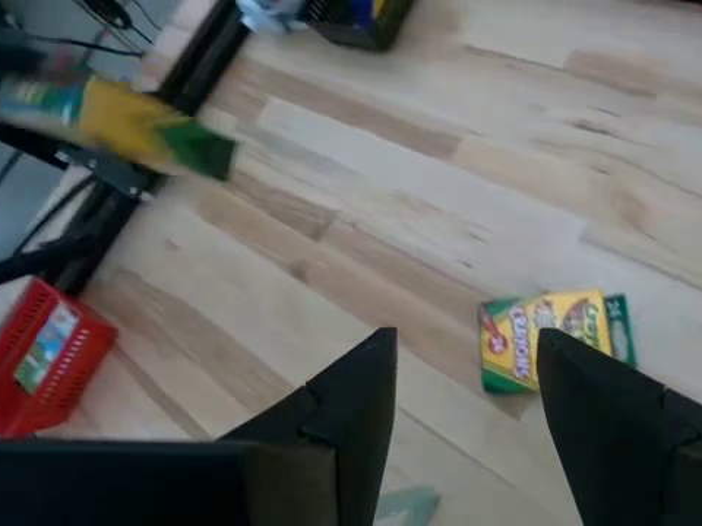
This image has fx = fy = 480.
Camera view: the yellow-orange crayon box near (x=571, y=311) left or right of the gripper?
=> right
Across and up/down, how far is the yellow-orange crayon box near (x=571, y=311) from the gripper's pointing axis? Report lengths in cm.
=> 10.2 cm right, 10.5 cm down
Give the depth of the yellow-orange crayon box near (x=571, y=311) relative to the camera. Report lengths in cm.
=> around 36.3 cm
